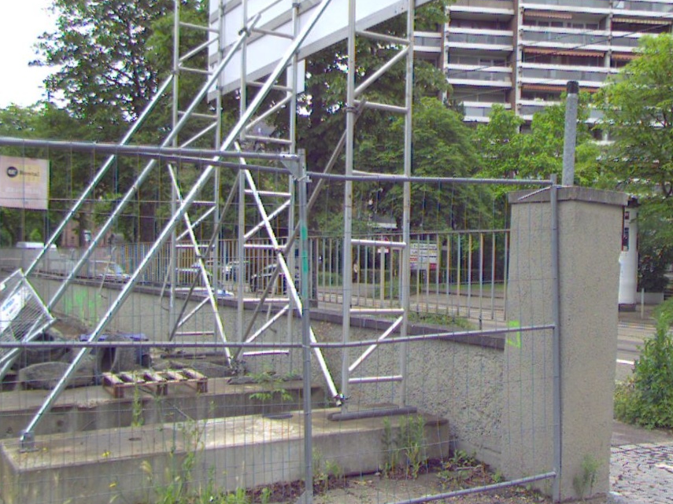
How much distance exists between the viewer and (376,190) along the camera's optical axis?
146ft

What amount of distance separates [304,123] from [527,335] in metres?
12.4

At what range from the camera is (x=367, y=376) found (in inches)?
229

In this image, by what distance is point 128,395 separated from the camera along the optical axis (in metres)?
5.58

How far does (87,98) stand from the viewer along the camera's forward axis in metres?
28.4

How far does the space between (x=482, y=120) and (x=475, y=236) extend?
159 feet

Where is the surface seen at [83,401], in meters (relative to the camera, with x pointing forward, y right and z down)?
(6.31, -2.03, 1.16)

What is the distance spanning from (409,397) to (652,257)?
30928 millimetres

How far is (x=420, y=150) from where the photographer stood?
40.8m

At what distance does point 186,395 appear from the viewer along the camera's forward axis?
678 centimetres

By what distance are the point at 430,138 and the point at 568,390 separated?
36704 millimetres

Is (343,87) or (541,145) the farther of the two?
(541,145)

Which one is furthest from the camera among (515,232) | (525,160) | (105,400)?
(525,160)

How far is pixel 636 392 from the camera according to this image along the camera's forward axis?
8.58 m

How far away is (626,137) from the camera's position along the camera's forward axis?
89.2 ft

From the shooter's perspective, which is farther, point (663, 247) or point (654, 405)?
point (663, 247)

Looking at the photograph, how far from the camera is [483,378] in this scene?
5510mm

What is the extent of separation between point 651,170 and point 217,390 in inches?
979

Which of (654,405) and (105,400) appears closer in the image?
(105,400)

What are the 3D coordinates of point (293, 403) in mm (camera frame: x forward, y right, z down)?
(7300, -391, 1381)

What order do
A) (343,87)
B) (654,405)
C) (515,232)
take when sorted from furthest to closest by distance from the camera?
(654,405)
(343,87)
(515,232)

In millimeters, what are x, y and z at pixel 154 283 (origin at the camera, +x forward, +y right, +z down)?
(12645, -2901, 496)

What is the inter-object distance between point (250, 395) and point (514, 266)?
2.99 metres
